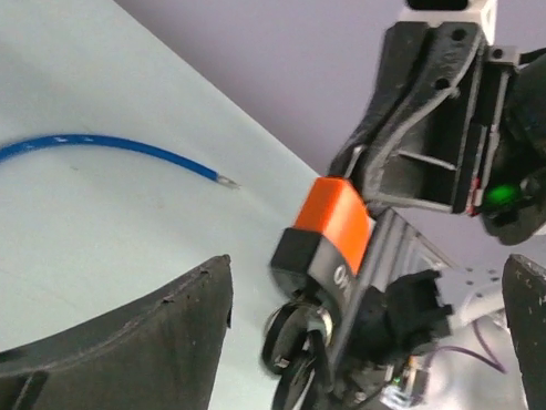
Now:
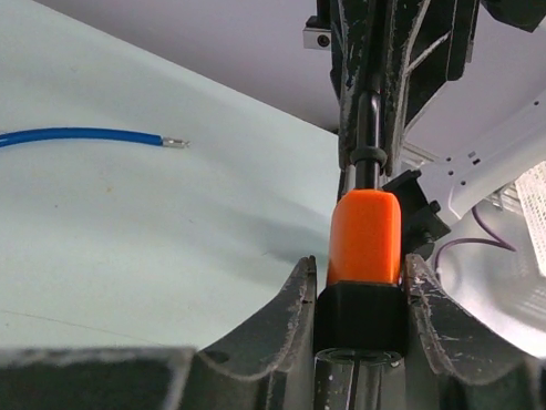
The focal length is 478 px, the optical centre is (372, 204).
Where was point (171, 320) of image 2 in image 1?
hidden
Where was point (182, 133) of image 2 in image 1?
[238, 176]
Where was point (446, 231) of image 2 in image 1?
[448, 333]
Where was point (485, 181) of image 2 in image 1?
[498, 298]
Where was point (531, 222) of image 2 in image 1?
hidden
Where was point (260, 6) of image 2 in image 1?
[337, 88]
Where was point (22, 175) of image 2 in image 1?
[96, 173]
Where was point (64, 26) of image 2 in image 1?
[169, 59]
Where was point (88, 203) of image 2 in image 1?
[140, 213]
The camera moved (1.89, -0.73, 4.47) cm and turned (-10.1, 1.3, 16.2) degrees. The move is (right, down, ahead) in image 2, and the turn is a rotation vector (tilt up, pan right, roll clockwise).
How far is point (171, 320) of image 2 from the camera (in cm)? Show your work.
In image 1: hidden, so can't triangulate
Estimated depth: about 46.2 cm
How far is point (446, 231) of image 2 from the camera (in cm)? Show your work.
In image 1: (448, 333)
Lens distortion: small
Corrected for the turn = (448, 333) rotated by (10.1, -1.3, -16.2) degrees = (455, 223)
Shift in x = 455 - 446 = 9 px, too small to triangulate
Estimated depth: about 53.1 cm
